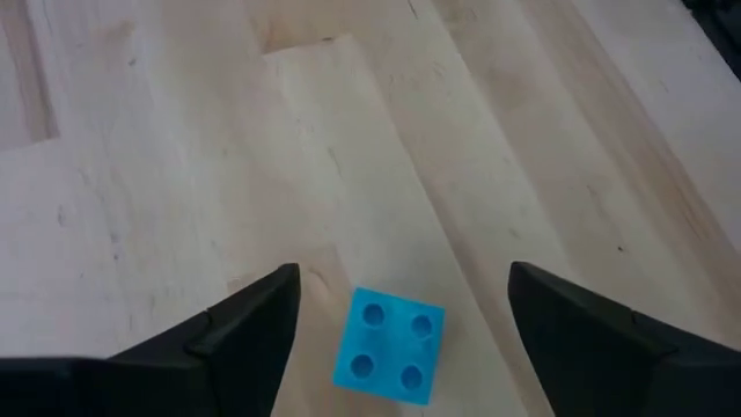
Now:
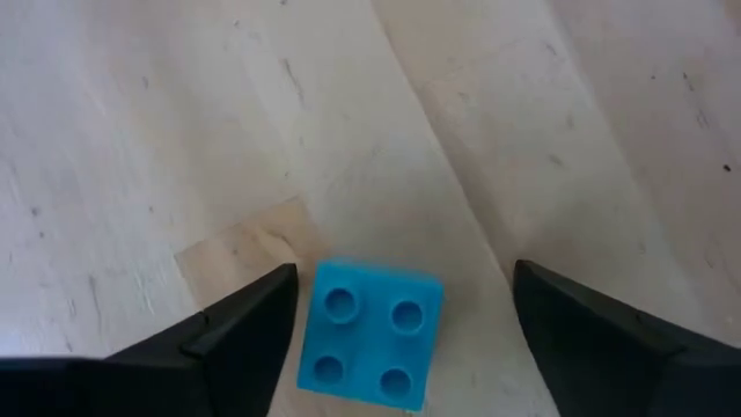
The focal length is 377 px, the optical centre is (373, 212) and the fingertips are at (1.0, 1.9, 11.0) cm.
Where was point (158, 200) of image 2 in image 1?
[219, 238]
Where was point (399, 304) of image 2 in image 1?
[416, 317]
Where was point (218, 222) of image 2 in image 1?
[264, 259]
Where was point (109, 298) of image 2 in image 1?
[164, 314]
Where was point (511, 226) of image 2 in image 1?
[486, 278]
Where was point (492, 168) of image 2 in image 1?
[474, 235]
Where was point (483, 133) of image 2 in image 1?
[467, 211]
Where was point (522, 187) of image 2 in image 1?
[493, 250]
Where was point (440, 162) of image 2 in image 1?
[437, 228]
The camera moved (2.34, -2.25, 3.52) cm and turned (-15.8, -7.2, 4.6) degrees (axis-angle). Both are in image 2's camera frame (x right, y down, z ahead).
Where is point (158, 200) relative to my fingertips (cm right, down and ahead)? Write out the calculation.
Match in image 1: (219, 238)
Lens distortion: small
Corrected for the turn = (219, 238) rotated by (15.8, 7.2, -4.6) degrees = (269, 144)
Disparity in x = 269 − 158 = 111 px
Pixels from centre = 269 − 373 = -104 px
Depth = (focal length × move right − pixels from centre × move ahead) / disparity = (377 × 2.34 − (-104) × 3.52) / 111 = (882.18 − (-366.08)) / 111 = 1248.26 / 111 = 11.2 cm
Right of the camera = (x − centre x) × depth / focal length = (158 − 373) × 11.2 / 377 = -6.4 cm
Down from the camera = (y − centre y) × depth / focal length = (200 − 212) × 11.2 / 377 = -0.4 cm
Offset = (right, down, depth) − fingertips = (-6.4, -0.4, 11.2) − (1.0, 1.9, 11.0) = (-7.4, -2.3, 0.2) cm
Between the fingers? no
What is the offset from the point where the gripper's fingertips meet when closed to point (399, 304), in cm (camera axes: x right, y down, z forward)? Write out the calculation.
Match in image 1: (416, 317)
Lens distortion: small
Corrected for the turn = (416, 317) rotated by (15.8, 7.2, -4.6) degrees = (467, 206)
Disparity in y = 206 − 304 = -98 px
Pixels from centre = 206 − 212 = -6 px
Depth = (focal length × move down − pixels from centre × move ahead) / disparity = (377 × (-2.25) − (-6) × 3.52) / (-98) = (-848.25 − (-21.12)) / (-98) = -827.13 / (-98) = 8.4 cm
Right of the camera = (x − centre x) × depth / focal length = (399 − 373) × 8.4 / 377 = 0.6 cm
Down from the camera = (y − centre y) × depth / focal length = (304 − 212) × 8.4 / 377 = 2.0 cm
Offset = (right, down, depth) − fingertips = (0.6, 2.0, 8.4) − (1.0, 1.9, 11.0) = (-0.4, 0.1, -2.6) cm
Between the fingers? yes
